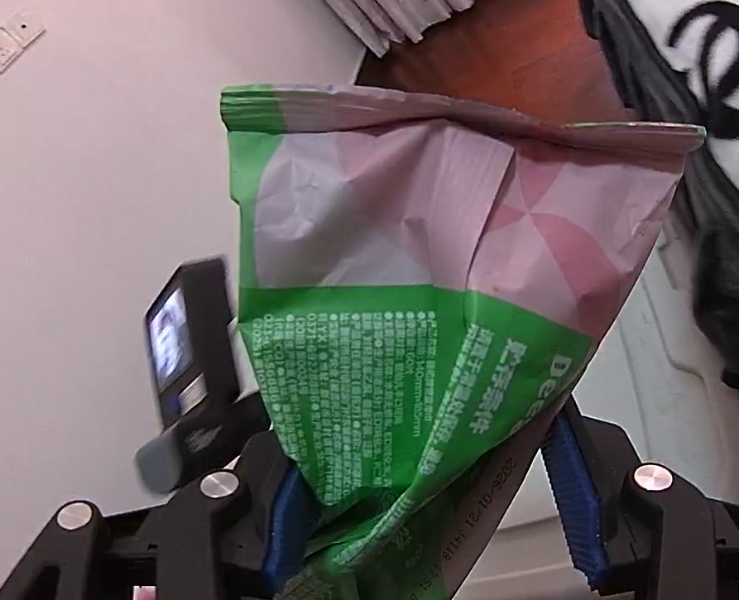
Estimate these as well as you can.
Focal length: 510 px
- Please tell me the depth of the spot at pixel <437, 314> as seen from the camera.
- 8.2 cm from the camera.
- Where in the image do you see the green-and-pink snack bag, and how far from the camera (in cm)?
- <434, 284>, 8.2 cm
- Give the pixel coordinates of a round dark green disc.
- I can't answer that: there isn't a round dark green disc in the photo.
